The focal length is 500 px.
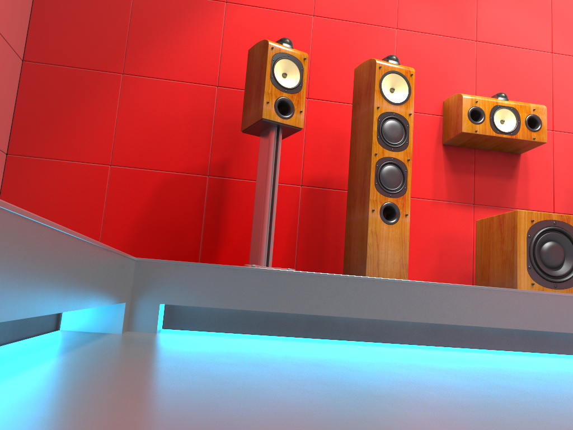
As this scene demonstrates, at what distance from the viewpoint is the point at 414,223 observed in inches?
108

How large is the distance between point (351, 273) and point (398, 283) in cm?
37

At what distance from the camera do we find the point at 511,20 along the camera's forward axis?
304 centimetres

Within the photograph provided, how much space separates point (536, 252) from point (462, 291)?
20.0 inches

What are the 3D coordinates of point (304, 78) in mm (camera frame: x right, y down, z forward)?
(79, -613, 2223)

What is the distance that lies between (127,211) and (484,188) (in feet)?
6.49

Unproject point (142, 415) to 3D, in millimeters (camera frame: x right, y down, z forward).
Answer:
(-182, 253, 628)

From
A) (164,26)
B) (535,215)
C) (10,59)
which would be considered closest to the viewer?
(535,215)

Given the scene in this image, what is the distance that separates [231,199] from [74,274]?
166cm

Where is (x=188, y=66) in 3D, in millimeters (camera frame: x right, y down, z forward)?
(-532, -802, 2688)

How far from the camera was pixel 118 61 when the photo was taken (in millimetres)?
2634

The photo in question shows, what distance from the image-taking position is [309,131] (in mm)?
2738

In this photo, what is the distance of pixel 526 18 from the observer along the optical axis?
10.0ft

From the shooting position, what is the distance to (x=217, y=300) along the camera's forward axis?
1.76m

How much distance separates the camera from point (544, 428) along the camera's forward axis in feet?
2.37

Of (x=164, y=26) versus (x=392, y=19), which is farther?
(x=392, y=19)

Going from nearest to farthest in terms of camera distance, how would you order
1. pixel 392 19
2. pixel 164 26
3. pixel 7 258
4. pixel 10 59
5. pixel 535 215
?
pixel 7 258 < pixel 535 215 < pixel 10 59 < pixel 164 26 < pixel 392 19

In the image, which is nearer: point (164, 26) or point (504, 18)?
point (164, 26)

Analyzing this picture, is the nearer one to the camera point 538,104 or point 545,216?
point 545,216

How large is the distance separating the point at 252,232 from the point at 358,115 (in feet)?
2.47

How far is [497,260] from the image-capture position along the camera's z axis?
2.30 m

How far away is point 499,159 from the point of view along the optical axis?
289 centimetres

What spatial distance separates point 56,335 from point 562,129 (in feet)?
9.60
